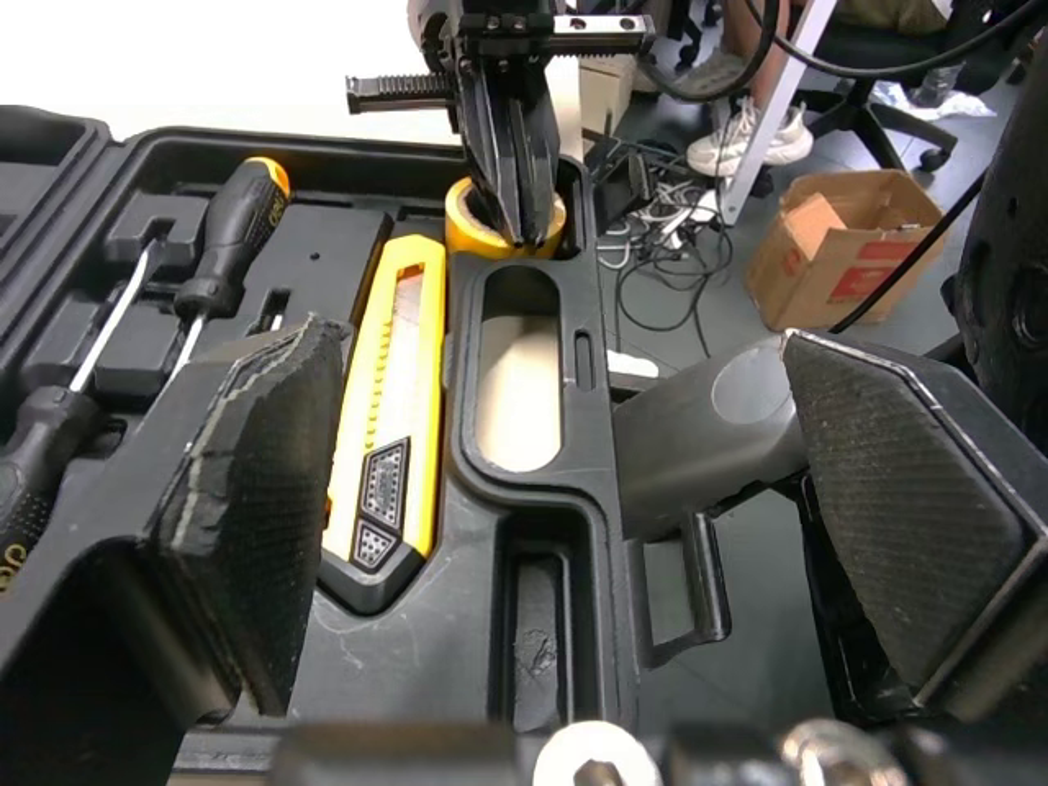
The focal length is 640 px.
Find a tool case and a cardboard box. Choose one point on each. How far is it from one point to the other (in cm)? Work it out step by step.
Tool case: pixel (511, 629), depth ≈ 17.3 cm
Cardboard box: pixel (821, 282), depth ≈ 106.8 cm
Difference across the image ≈ 55.8 cm
Depth difference = 106.8 - 17.3 = 89.5 cm
Straight-line distance = √(difference across the image² + depth difference²) = √(55.8² + 89.5²) = 105.5 cm
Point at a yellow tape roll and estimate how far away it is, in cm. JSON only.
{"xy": [470, 236], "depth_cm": 22.5}
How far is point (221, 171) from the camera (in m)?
0.26
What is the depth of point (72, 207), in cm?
22.7
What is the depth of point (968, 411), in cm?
6.8
